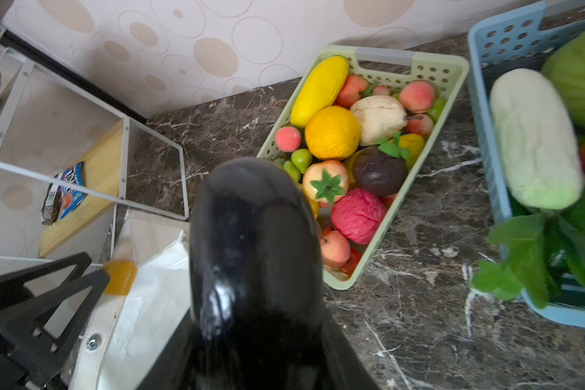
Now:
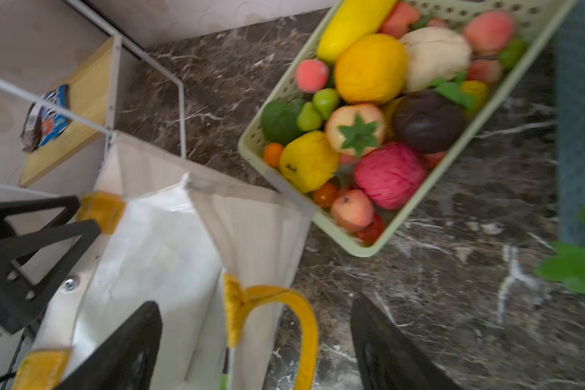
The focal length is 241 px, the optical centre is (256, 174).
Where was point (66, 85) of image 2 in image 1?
[82, 162]
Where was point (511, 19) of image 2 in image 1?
[432, 85]
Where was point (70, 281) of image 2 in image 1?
[93, 342]
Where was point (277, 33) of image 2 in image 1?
[259, 100]
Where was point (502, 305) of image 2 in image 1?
[469, 320]
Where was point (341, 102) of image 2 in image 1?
[313, 159]
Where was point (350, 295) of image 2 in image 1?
[344, 327]
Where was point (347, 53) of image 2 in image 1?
[311, 123]
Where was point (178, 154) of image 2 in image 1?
[182, 212]
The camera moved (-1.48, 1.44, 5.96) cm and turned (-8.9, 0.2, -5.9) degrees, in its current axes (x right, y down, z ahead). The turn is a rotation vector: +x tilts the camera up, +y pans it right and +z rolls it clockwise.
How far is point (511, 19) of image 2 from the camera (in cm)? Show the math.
Match in image 1: (432, 85)
Lens distortion: small, but non-square pixels can throw off triangulation
Depth: about 24.2 cm
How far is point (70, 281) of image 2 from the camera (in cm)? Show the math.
Match in image 1: (93, 342)
Lens distortion: small, but non-square pixels can throw off triangulation
Depth: about 23.9 cm
